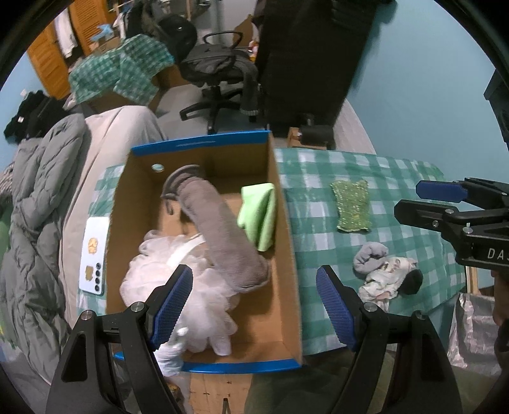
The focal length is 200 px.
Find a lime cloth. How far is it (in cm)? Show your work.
Position in the image: (257, 214)
Endpoints: (254, 244), (258, 184)
Size in pixels = sqrt((258 - 254)**2 + (244 - 184)**2) = 60 px
Real size ~ 8.2 cm
Depth = focal length * real size / size in pixels = 200 * 8.2 / 60 = 27.3 cm
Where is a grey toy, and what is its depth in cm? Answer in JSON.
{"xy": [234, 256], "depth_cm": 21.8}
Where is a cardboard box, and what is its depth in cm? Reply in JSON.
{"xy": [266, 344], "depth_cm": 24.2}
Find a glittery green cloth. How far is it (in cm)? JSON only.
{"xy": [352, 197], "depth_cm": 33.5}
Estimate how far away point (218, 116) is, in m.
1.356
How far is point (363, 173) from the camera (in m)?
0.372
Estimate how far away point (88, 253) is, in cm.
28.4
